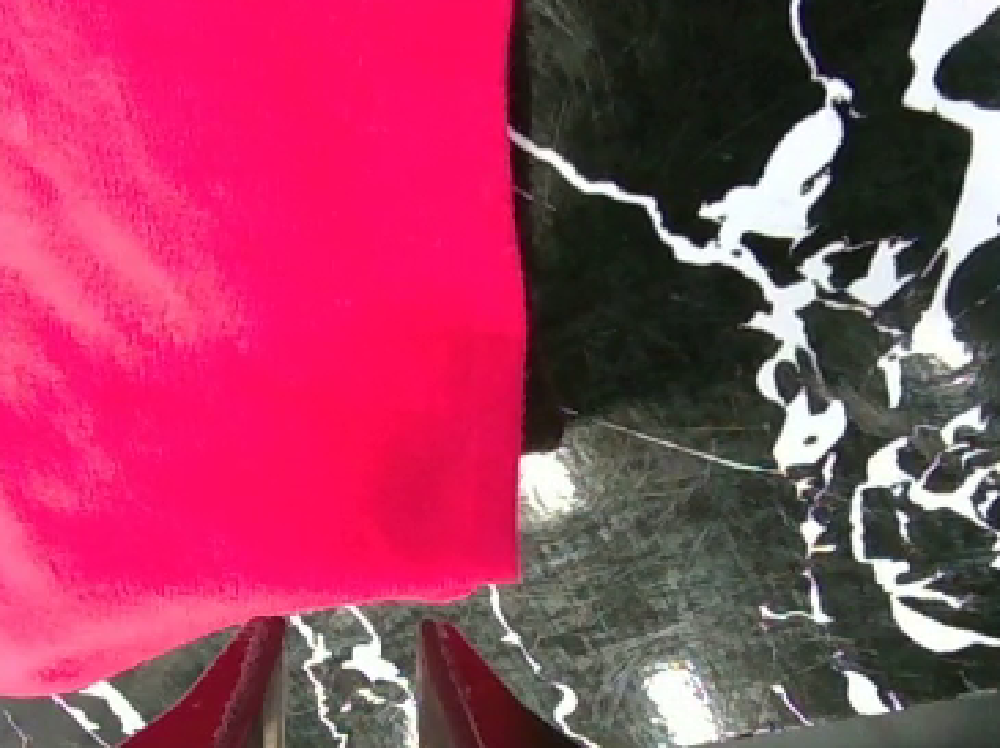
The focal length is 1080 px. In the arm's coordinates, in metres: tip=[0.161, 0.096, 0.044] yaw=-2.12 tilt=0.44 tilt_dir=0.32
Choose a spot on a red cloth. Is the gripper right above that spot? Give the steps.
Red cloth: at (12, 206)
Spot straight below the gripper: (399, 556)
Error right in the picture ≈ -0.067 m
Error up in the picture ≈ 0.046 m
Picture right, in the arm's axes = (cos(yaw), sin(yaw)) = (cos(-2.12), sin(-2.12)) = (-0.522, -0.853)
Picture up, in the arm's axes = (-sin(yaw), cos(yaw)) = (0.853, -0.522)
Move = error right × picture right + error up × picture up = -0.067 × (-0.522, -0.853) + 0.046 × (0.853, -0.522) = (0.074, 0.033) m
Target = tip + move = (0.161, 0.096) + (0.074, 0.033) = (0.235, 0.129) m
Distance to move = √(0.074² + 0.033²) = 0.081 m
Lined up (within 0.02 m)? 0.081 ≥ 0.02, so no
